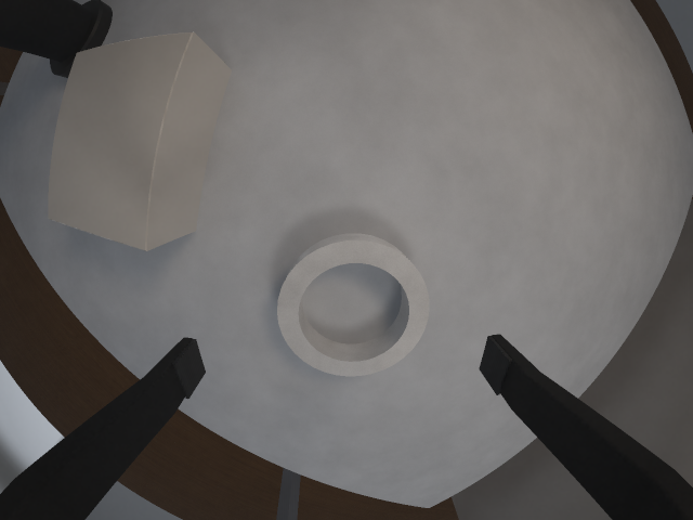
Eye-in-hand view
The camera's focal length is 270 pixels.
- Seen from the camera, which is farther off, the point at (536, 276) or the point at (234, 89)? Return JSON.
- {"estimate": "point at (536, 276)"}
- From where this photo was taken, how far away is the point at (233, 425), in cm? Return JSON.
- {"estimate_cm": 24}
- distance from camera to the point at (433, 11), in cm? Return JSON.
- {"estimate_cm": 14}
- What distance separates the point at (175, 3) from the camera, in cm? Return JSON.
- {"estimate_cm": 13}
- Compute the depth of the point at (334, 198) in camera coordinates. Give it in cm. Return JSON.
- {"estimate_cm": 18}
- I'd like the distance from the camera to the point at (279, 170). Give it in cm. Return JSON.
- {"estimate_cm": 18}
